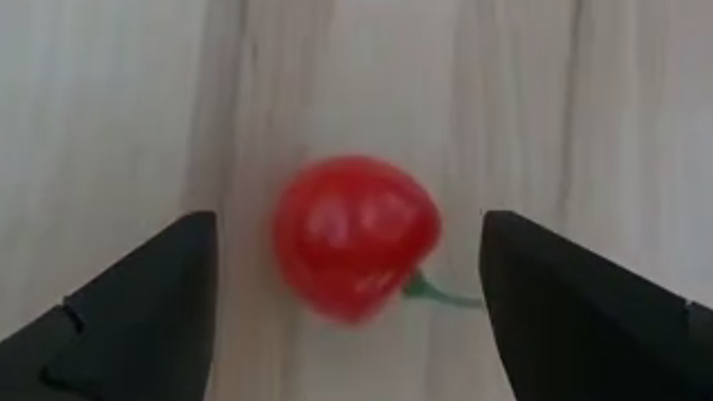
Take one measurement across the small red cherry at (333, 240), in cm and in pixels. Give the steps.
True span ≈ 2.7 cm
Endpoints: (272, 248), (443, 228)
Span in the image = √((443 − 272)² + (248 − 228)²) = 172 px
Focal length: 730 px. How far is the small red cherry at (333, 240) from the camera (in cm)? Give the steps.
Depth = focal length × true span ÷ span in the image = 730 × 2.7 ÷ 172 = 11.5 cm
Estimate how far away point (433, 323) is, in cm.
13.0
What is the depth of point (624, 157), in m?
0.143
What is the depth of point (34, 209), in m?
0.115
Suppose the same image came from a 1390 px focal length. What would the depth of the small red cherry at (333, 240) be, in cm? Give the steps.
Depth = focal length × true span ÷ span in the image = 1390 × 2.7 ÷ 172 = 21.8 cm
